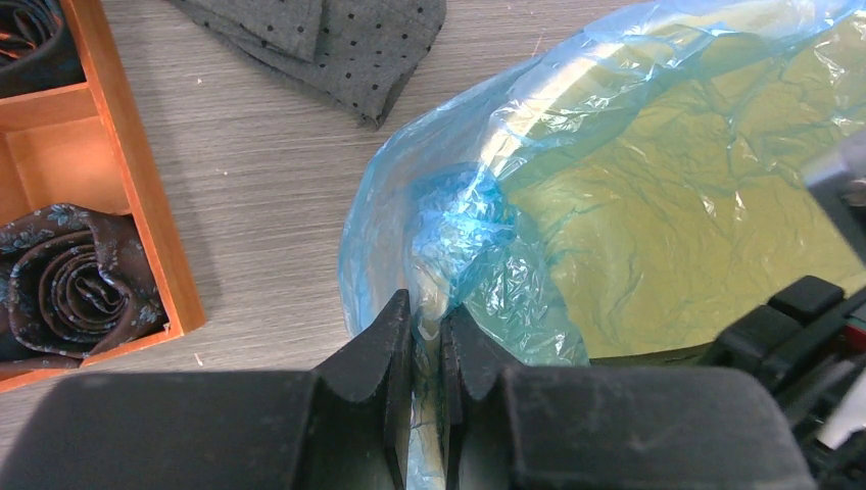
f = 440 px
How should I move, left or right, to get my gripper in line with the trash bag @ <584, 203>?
right
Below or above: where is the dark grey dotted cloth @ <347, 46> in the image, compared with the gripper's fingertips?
above
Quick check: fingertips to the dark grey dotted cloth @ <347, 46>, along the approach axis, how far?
24.4 cm
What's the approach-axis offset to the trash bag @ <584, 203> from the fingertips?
15.5 cm
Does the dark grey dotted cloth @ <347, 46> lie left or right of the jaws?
left
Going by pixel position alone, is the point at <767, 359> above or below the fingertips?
below
